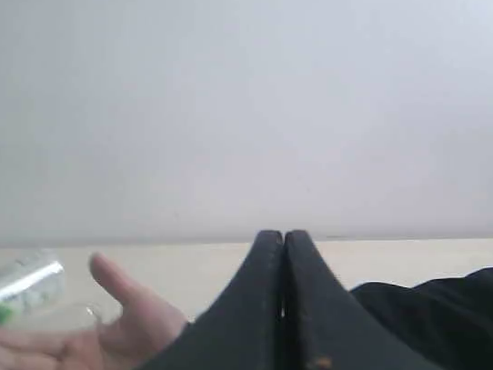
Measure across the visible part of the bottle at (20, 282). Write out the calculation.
Actual size ≈ 6.1 cm
Opposite edges: (12, 263), (33, 310)
Apparent size = sqrt((33 - 12)^2 + (310 - 263)^2) = 51 px
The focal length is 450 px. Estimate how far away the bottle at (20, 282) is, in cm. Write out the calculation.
Depth = focal length * actual size / apparent size = 450 * 6.1 / 51 = 53.8 cm
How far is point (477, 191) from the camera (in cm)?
75.5
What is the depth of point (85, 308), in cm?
52.1
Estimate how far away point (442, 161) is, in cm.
73.2
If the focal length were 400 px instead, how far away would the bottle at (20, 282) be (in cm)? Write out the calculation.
Depth = focal length * actual size / apparent size = 400 * 6.1 / 51 = 47.8 cm
